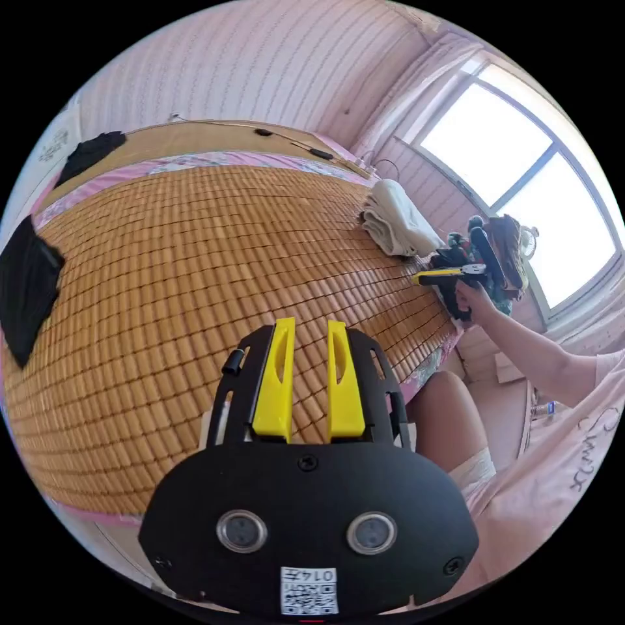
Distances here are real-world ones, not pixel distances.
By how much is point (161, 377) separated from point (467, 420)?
0.629 metres

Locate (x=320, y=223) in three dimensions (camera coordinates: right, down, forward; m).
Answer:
(0.011, -0.291, 0.520)

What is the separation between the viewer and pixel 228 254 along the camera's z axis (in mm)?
342

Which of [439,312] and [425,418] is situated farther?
[439,312]

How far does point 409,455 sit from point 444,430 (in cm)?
46.2

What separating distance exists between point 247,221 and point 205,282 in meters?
0.212

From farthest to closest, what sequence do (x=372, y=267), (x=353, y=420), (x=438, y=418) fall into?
(x=372, y=267), (x=438, y=418), (x=353, y=420)

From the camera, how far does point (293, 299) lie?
0.361m

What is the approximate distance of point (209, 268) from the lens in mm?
312

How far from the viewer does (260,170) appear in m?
0.556

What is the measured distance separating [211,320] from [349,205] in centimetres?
69.0

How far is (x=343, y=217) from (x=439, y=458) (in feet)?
2.573

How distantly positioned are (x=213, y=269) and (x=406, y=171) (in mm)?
2189

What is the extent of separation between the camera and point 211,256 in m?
0.324

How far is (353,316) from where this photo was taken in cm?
40.7

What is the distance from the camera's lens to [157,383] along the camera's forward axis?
0.647 feet

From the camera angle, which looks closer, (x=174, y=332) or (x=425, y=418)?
(x=174, y=332)

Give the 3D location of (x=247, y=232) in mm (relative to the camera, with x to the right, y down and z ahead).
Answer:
(-165, -203, 390)

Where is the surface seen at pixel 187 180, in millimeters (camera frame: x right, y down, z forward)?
(-411, -440, 392)

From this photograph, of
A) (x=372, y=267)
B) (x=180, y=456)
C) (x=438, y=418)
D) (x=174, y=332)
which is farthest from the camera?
(x=372, y=267)

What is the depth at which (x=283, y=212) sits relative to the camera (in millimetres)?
476

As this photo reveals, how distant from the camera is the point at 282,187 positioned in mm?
543

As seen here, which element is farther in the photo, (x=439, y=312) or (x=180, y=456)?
(x=439, y=312)
